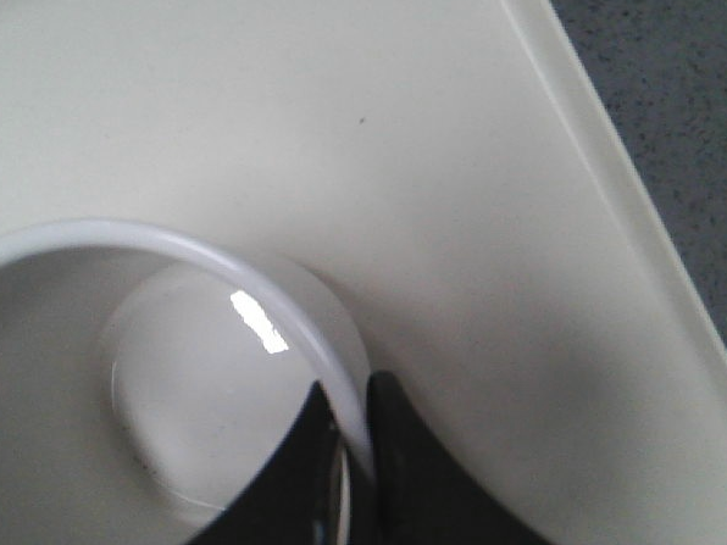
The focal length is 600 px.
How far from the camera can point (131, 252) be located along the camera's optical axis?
0.140 meters

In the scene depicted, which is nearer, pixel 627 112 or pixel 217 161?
pixel 217 161

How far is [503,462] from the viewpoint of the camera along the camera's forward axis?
0.698 feet

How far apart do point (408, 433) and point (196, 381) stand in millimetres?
96

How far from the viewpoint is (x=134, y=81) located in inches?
7.57

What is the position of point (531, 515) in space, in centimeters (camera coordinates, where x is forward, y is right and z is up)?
(21.4, 5.8, -8.4)

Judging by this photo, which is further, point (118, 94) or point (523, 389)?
point (523, 389)

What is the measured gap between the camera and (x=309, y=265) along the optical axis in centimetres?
19.9

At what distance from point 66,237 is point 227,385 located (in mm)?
78

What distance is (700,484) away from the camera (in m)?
0.223

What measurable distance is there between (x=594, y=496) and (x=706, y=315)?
75mm

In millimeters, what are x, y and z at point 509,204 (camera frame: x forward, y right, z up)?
(211, 51, 24)

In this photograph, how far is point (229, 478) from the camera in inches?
6.66

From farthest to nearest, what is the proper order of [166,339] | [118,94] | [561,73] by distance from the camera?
[561,73] > [118,94] > [166,339]

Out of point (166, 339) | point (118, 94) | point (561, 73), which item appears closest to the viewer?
point (166, 339)

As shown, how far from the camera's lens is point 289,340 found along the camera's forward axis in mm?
170

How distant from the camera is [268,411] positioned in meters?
0.170

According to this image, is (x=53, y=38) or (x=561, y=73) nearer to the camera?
(x=53, y=38)

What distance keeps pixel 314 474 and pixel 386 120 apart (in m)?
0.148

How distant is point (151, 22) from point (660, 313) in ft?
0.660

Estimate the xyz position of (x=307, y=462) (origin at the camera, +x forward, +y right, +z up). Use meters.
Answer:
(0.083, -0.008, -0.026)

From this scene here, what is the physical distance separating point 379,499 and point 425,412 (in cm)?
13.7

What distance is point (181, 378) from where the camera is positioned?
0.556ft
